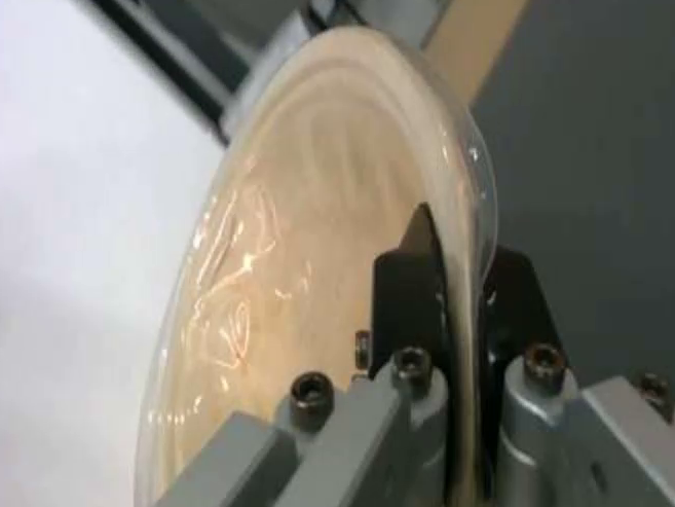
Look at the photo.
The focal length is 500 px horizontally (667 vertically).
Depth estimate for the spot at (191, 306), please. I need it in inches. 8.2
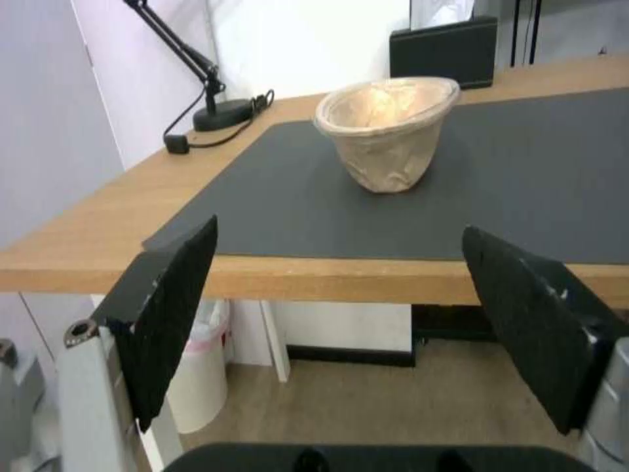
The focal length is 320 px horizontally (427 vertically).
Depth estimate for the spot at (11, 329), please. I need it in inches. 29.2
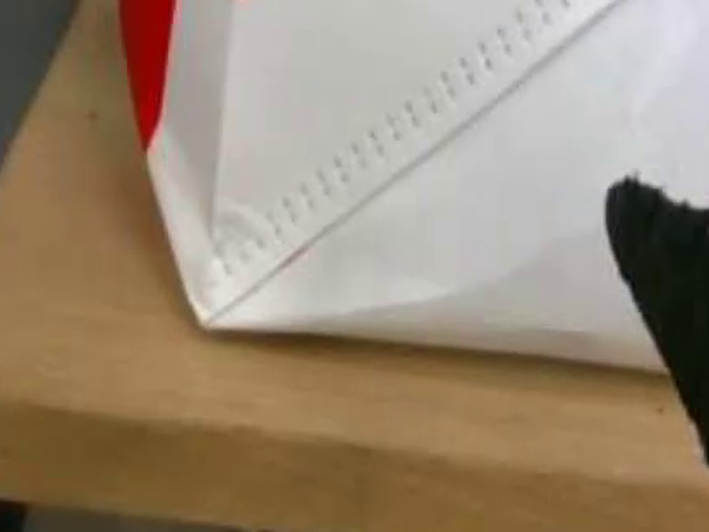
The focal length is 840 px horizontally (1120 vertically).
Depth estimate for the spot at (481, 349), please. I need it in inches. 9.2
